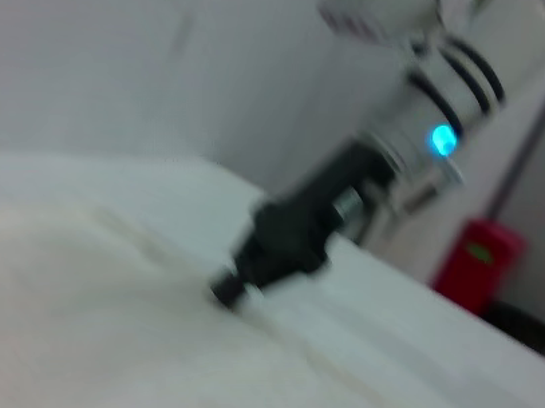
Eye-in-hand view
- camera depth of the point at (299, 151) (centimetres): 119.0
- depth offset the point at (455, 288) relative to the point at (164, 397) (centimetres): 263.9
- estimated depth of the point at (541, 329) (centimetres): 300.3
